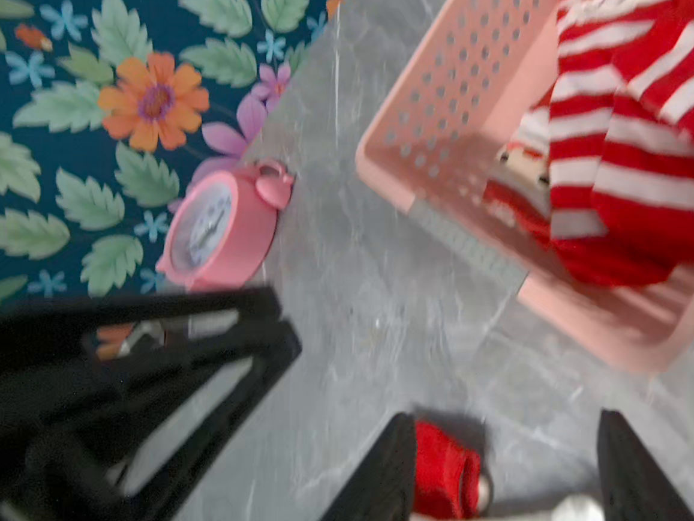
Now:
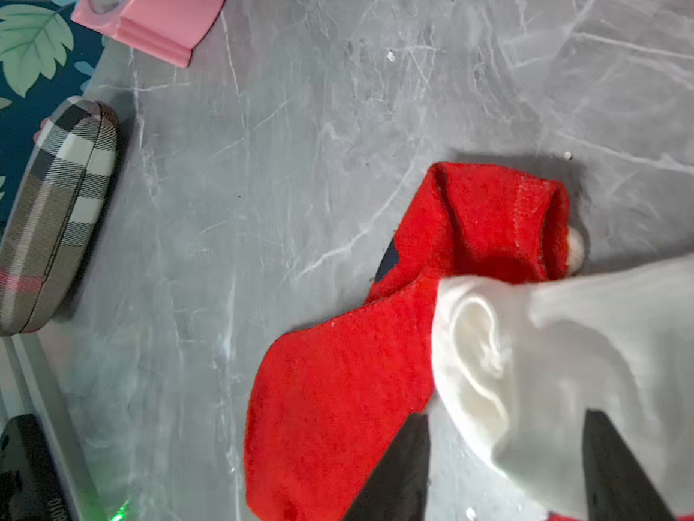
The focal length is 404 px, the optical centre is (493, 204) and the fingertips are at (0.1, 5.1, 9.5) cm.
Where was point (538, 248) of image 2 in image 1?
[457, 496]
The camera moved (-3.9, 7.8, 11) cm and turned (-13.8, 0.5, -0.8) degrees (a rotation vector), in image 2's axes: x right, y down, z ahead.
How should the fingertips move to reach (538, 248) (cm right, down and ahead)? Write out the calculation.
Match in image 1: (457, 496)
Lens distortion: small, but non-square pixels can throw off triangulation
Estimated depth ≈ 14.1 cm
Right of the camera = (x - centre x) * depth / focal length = (538 - 493) * 14.1 / 404 = 1.6 cm
Down from the camera = (y - centre y) * depth / focal length = (248 - 204) * 14.1 / 404 = 1.5 cm
Offset = (right, down, depth) - fingertips = (1.6, 1.5, 14.1) - (0.1, 5.1, 9.5) = (1.5, -3.6, 4.6) cm
Between the fingers? no
